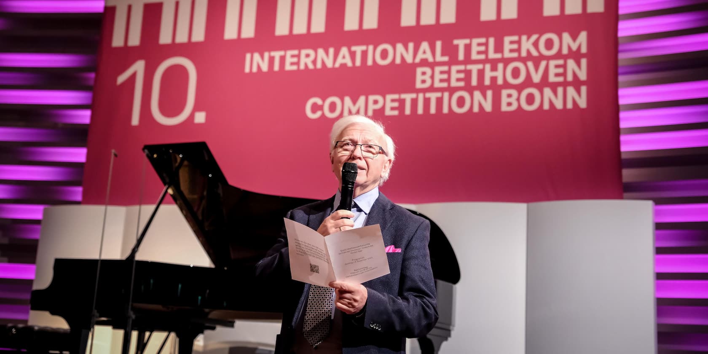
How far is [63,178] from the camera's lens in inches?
237

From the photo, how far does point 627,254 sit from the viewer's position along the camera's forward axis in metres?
4.54

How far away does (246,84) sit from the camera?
5.70 metres

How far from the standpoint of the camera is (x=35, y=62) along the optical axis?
623cm

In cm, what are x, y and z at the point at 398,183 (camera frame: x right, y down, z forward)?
(34, 5, 523)

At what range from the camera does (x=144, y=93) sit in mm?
5867

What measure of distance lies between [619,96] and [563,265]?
1286mm

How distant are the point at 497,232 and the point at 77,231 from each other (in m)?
3.38

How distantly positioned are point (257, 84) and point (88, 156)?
159 centimetres

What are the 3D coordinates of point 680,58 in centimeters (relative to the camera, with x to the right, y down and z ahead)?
(233, -84, 489)

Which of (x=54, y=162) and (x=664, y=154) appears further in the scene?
(x=54, y=162)

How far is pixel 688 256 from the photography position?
184 inches

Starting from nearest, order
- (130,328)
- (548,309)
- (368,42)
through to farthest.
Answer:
1. (130,328)
2. (548,309)
3. (368,42)

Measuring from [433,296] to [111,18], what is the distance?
506 cm

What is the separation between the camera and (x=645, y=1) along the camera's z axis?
198 inches

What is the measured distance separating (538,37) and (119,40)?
355 centimetres

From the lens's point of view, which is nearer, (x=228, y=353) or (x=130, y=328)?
(x=130, y=328)

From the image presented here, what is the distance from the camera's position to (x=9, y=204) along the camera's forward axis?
6051 mm

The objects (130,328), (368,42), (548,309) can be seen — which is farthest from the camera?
(368,42)

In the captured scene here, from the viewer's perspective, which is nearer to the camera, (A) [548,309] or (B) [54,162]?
(A) [548,309]

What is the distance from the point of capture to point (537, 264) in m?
4.79

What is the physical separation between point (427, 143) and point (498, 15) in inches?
43.9

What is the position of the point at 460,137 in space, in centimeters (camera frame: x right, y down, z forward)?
(81, -30, 518)
